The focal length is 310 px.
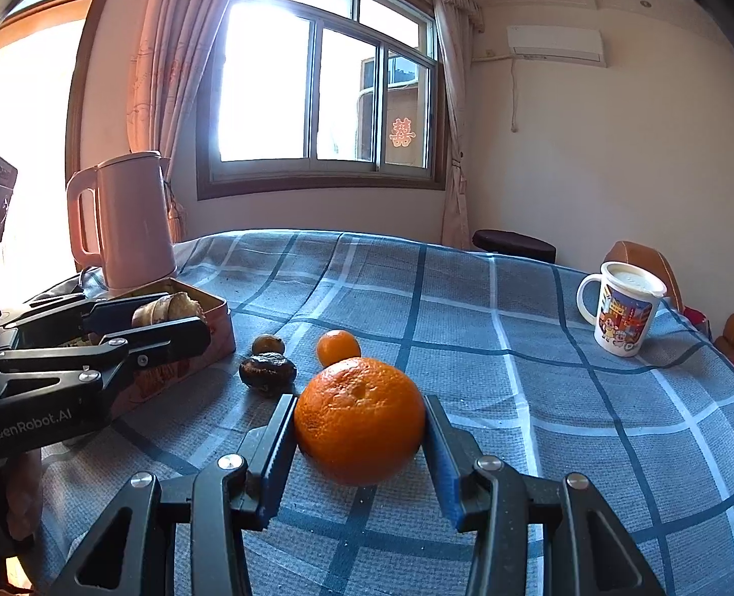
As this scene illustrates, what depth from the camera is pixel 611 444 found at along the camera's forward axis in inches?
6.61

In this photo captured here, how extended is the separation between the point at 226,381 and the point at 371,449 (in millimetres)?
190

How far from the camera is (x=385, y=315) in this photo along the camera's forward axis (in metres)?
0.359

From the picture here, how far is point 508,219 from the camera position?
7.409 ft

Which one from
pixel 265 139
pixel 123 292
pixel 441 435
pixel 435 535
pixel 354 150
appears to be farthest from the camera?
pixel 354 150

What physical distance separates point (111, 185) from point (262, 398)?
1.376ft

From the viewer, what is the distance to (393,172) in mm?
1945

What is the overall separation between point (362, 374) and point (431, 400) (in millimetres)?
28

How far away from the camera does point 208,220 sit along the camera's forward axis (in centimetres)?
113.0

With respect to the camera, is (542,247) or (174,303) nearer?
(174,303)

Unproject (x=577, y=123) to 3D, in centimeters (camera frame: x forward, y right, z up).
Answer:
(163.3, 155.2, 131.9)

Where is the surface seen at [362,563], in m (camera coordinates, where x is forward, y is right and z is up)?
(0.107, -0.001, -0.125)

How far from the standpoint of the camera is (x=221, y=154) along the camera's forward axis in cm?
111.5

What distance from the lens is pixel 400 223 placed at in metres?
2.043

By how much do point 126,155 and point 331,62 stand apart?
1.533 meters

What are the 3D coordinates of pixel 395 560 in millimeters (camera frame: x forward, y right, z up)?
(109, 15, -124)

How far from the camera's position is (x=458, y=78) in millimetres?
1812

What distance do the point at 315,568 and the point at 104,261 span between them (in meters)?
0.529

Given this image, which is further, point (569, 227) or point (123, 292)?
point (569, 227)

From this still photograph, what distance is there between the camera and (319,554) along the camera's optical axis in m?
0.111

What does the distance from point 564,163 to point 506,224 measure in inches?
28.33

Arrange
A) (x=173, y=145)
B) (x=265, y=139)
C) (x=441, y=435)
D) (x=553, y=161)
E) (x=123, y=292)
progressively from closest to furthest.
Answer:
(x=441, y=435) < (x=123, y=292) < (x=173, y=145) < (x=265, y=139) < (x=553, y=161)

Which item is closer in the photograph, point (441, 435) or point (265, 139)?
point (441, 435)
